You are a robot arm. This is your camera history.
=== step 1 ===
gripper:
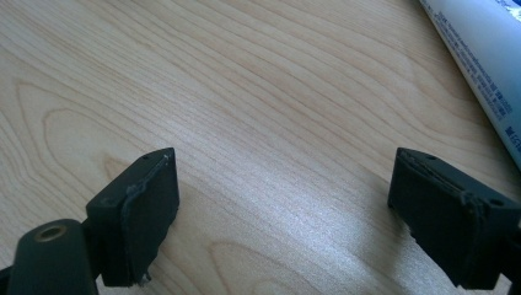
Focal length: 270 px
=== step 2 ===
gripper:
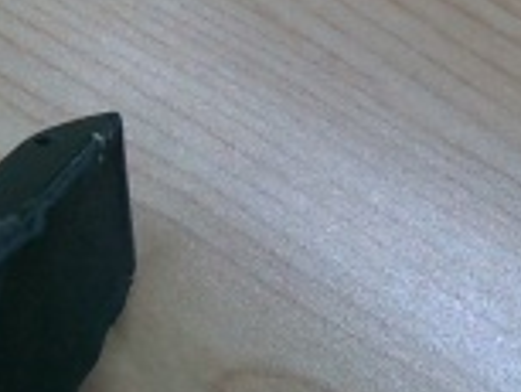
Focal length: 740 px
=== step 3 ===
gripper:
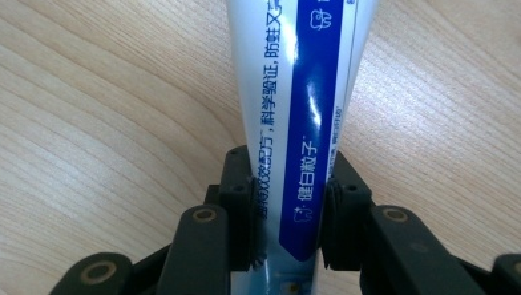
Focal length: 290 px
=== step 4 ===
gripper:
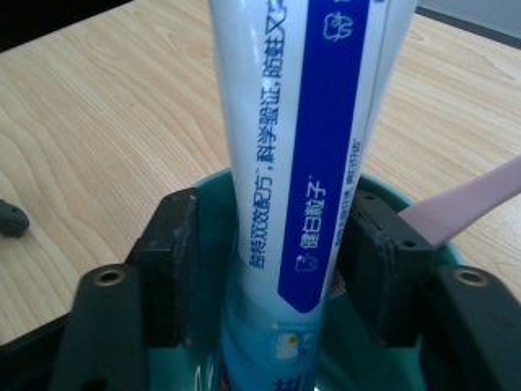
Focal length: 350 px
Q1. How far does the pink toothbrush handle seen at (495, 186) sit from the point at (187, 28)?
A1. about 35.7 centimetres

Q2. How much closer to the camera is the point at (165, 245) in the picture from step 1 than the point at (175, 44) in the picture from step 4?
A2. 25.0 centimetres

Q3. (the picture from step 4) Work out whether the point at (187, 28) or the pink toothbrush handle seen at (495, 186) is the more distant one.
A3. the point at (187, 28)

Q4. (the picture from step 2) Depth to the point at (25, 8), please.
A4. about 12.8 centimetres

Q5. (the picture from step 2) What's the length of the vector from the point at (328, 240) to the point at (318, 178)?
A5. about 1.0 centimetres

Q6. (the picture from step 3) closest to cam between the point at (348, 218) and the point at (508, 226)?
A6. the point at (348, 218)

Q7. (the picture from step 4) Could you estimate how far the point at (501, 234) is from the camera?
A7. about 21.0 centimetres

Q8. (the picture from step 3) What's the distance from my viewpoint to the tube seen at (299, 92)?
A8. about 6.8 centimetres

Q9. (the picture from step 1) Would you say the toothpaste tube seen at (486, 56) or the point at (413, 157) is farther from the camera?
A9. the toothpaste tube seen at (486, 56)

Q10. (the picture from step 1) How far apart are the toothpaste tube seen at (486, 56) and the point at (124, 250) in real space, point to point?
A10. about 15.2 centimetres

